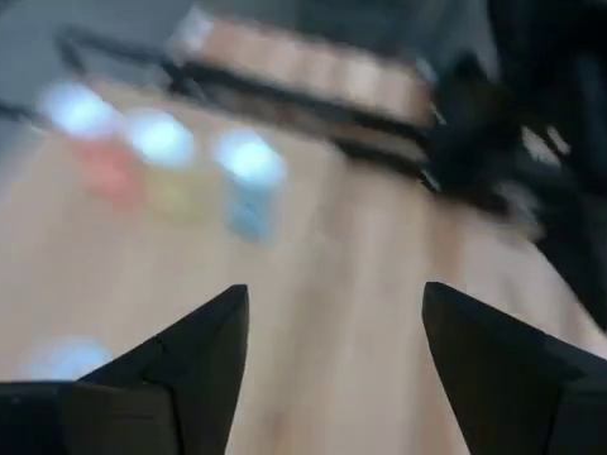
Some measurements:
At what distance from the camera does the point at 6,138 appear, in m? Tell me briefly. That's 1.286 m.
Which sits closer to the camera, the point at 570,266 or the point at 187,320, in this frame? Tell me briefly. The point at 187,320.
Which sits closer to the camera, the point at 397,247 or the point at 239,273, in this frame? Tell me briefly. The closer one is the point at 239,273.
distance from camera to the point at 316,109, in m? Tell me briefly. 0.503 m.
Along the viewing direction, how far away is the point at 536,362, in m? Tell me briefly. It's 0.064 m away.
